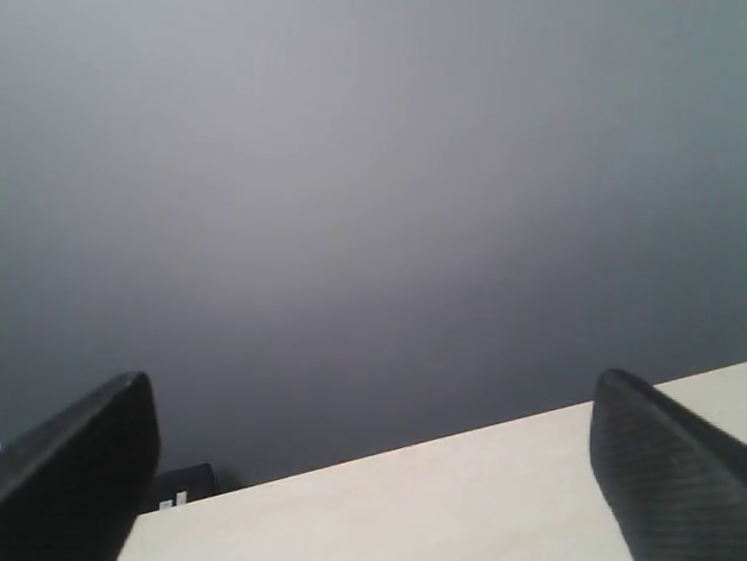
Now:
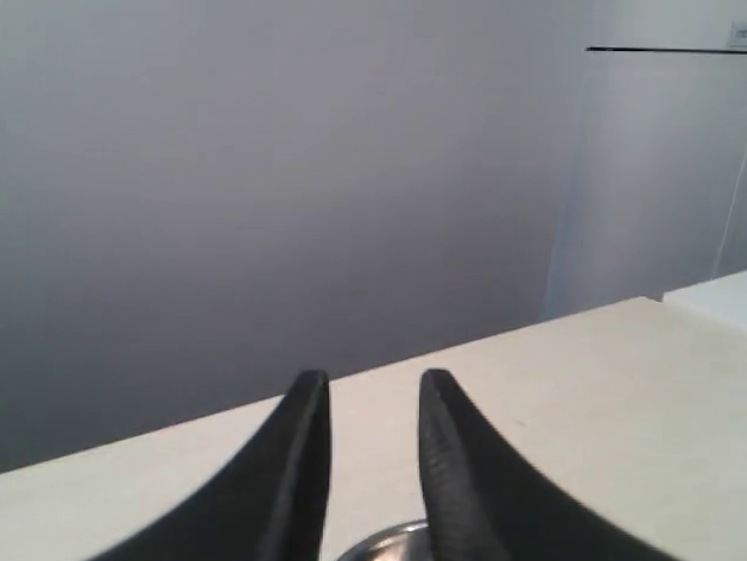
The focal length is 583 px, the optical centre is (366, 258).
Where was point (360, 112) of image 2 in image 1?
[563, 125]
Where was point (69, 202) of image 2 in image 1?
[299, 235]
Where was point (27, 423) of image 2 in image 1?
[270, 422]
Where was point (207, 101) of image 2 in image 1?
[412, 134]
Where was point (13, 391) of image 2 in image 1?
[259, 395]
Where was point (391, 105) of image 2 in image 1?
[597, 113]
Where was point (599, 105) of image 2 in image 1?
out of view
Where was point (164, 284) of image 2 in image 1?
[376, 303]
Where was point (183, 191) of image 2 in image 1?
[392, 219]
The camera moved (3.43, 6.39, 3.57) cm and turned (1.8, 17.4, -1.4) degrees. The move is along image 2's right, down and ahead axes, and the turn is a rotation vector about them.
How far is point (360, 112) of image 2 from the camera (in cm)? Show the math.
Same point in image 1: (563, 125)
Lens distortion: small
With the camera's turn undone = (563, 125) rotated by (-1.8, -17.4, 1.4) degrees = (381, 153)
Shift in y = 153 - 112 = 41 px
Pixels from centre = 153 - 258 = -105 px
Depth = (focal length * move down - pixels from centre * move ahead) / shift = (583 * 6.39 - (-105) * 3.57) / 41 = (3725.37 - (-374.85)) / 41 = 4100.22 / 41 = 100.0 cm
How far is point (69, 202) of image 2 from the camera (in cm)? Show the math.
Same point in image 1: (299, 235)
Lens distortion: small
With the camera's turn undone = (299, 235) rotated by (-1.8, -17.4, 1.4) degrees = (108, 248)
Shift in y = 248 - 202 = 46 px
Pixels from centre = 248 - 258 = -10 px
Depth = (focal length * move down - pixels from centre * move ahead) / shift = (583 * 6.39 - (-10) * 3.57) / 46 = (3725.37 - (-35.7)) / 46 = 3761.07 / 46 = 81.8 cm
